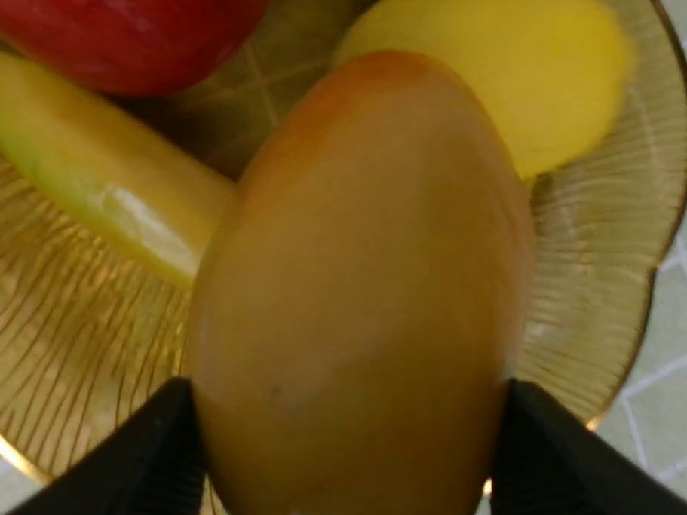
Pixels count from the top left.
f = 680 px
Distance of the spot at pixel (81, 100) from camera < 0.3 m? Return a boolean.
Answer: True
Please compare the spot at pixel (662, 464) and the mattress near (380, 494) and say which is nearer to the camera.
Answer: I can't find the mattress in this picture.
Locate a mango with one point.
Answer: (369, 282)
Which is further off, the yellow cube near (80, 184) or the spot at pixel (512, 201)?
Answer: The camera can't see the yellow cube from here.
